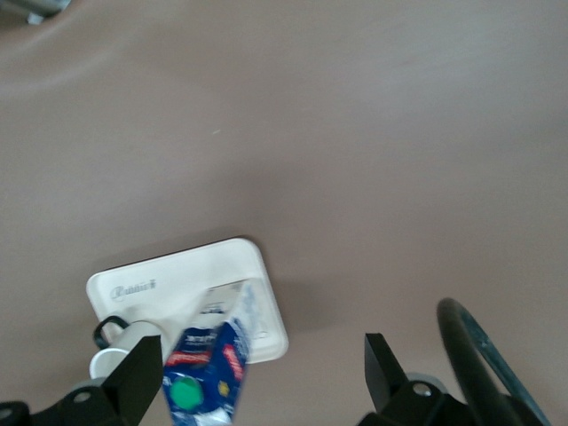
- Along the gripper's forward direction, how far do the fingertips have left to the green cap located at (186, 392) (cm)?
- Roughly 18.2 cm
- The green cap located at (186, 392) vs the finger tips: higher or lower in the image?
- Lower
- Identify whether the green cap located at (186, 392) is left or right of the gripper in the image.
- Left
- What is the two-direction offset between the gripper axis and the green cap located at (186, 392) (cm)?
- Left by 9.3 cm, then down by 15.1 cm
